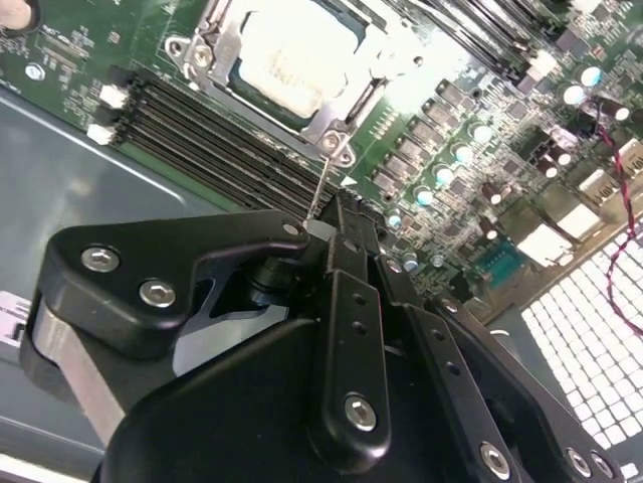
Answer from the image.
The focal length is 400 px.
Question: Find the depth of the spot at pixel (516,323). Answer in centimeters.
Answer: Approximately 20.7 cm

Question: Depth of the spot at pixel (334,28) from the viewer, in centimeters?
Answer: Approximately 16.5 cm

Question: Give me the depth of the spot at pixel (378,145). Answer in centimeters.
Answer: Approximately 20.0 cm

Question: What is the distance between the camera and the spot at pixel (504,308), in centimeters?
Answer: Approximately 21.7 cm

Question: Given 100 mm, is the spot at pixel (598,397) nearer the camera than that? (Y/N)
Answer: N

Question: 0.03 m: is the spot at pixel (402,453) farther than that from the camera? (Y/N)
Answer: Y

